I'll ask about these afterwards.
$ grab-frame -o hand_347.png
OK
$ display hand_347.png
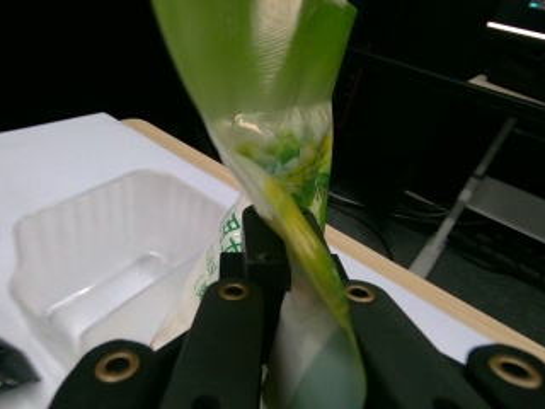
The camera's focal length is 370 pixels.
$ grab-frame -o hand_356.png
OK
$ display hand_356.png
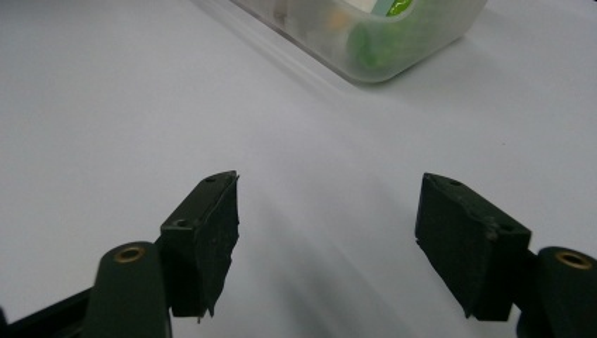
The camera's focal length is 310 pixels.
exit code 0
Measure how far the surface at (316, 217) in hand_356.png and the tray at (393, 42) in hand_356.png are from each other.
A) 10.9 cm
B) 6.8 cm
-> A
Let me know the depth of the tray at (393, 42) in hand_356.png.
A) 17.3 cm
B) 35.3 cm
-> A
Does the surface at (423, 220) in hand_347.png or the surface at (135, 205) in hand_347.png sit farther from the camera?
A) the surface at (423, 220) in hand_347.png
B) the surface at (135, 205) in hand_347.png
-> A
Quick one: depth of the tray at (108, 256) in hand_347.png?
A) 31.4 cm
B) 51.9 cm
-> A
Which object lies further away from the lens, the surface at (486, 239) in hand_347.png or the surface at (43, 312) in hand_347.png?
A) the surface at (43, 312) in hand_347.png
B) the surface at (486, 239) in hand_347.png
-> B
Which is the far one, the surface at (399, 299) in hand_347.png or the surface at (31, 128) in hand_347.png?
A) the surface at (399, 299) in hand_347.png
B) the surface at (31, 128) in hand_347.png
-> B
